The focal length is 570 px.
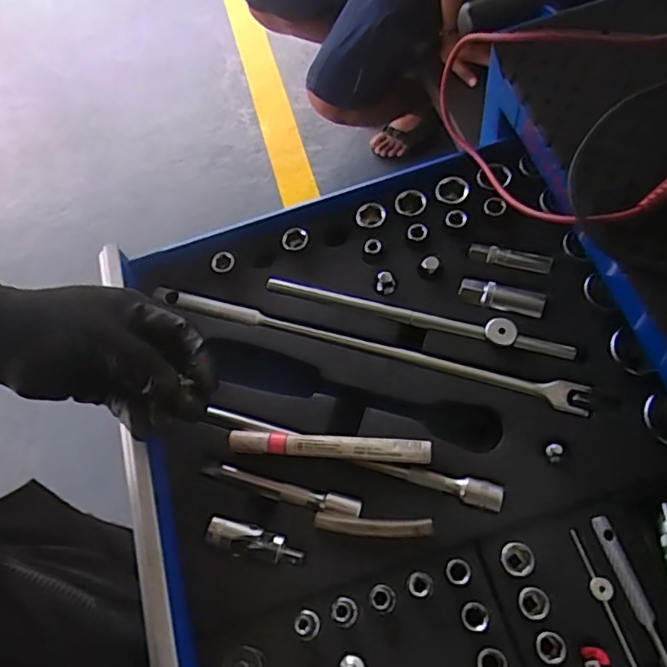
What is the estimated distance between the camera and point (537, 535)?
372mm

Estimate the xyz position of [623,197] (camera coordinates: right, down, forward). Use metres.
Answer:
(0.197, -0.093, 0.383)

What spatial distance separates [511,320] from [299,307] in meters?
0.17

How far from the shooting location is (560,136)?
0.40 m

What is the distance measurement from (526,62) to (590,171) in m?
0.10

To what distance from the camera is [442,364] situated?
1.404 feet

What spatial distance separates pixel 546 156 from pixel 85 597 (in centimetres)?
45.2

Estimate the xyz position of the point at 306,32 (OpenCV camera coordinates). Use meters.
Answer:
(-0.060, -0.676, 1.285)

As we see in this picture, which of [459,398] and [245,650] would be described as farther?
[459,398]

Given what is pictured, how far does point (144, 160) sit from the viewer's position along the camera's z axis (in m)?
1.76

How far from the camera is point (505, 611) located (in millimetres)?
351

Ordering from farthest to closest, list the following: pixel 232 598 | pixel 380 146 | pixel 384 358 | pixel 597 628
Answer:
pixel 380 146, pixel 384 358, pixel 232 598, pixel 597 628

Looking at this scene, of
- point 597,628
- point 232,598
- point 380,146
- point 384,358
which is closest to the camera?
point 597,628

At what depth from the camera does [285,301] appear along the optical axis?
0.47 meters

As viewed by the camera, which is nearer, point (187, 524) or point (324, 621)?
point (324, 621)

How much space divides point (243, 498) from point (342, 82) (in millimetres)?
945

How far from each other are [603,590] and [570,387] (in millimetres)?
132

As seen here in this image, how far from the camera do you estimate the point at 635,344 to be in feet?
1.32

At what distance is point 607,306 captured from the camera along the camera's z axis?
41.4 cm

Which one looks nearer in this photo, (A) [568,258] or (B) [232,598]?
(B) [232,598]

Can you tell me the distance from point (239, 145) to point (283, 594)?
146.0cm

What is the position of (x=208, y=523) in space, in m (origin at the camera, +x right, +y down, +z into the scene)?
(-0.087, 0.132, 0.406)

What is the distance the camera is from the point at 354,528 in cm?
38.2
